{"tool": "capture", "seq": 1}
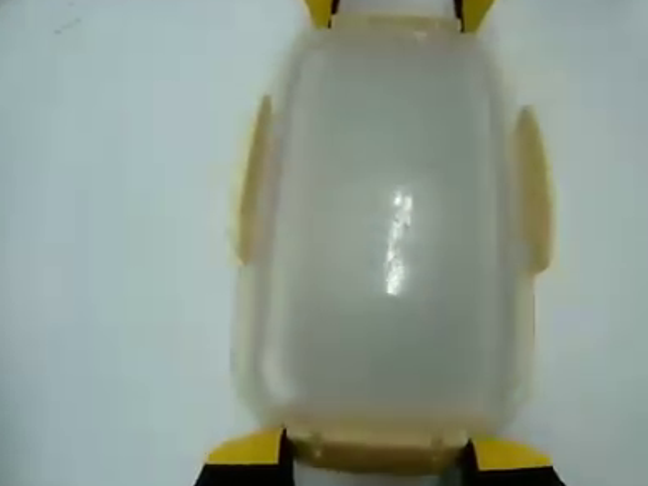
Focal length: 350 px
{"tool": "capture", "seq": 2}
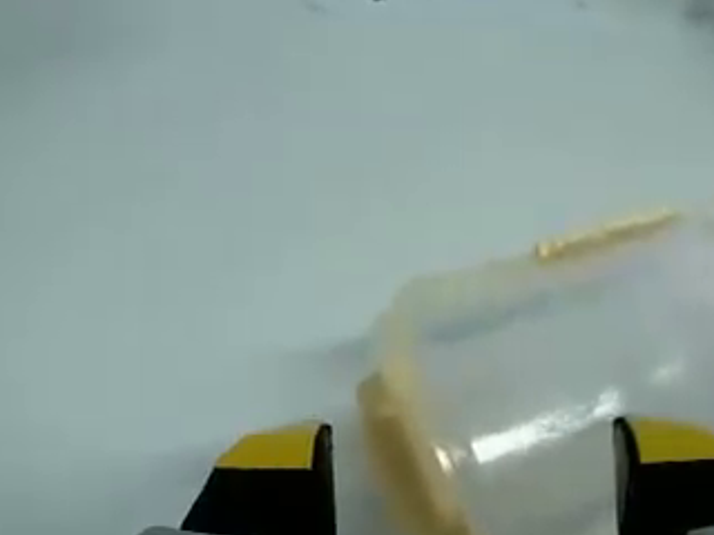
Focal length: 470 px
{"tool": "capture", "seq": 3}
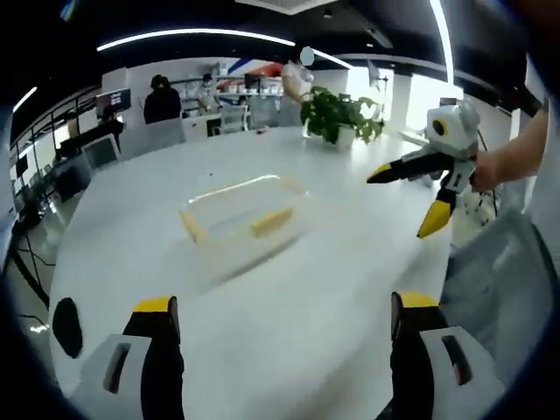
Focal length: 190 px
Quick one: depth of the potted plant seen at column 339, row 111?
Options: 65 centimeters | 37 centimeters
65 centimeters

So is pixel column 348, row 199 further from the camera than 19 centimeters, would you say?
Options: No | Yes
Yes

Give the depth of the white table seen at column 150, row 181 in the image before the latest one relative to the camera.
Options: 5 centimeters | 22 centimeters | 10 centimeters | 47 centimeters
22 centimeters

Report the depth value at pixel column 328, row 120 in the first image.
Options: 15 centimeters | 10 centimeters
15 centimeters

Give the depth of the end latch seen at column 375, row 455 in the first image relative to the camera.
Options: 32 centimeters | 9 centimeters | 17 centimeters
9 centimeters

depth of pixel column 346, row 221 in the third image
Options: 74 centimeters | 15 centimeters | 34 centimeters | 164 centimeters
34 centimeters

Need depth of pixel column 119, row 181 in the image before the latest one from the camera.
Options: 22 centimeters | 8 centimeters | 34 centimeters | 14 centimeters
22 centimeters

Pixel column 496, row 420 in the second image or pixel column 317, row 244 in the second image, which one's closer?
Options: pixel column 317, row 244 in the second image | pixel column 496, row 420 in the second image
pixel column 496, row 420 in the second image

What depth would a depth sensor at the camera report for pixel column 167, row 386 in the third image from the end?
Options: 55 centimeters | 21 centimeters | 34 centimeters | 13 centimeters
13 centimeters

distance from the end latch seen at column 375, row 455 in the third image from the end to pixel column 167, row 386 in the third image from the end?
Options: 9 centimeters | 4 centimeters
9 centimeters

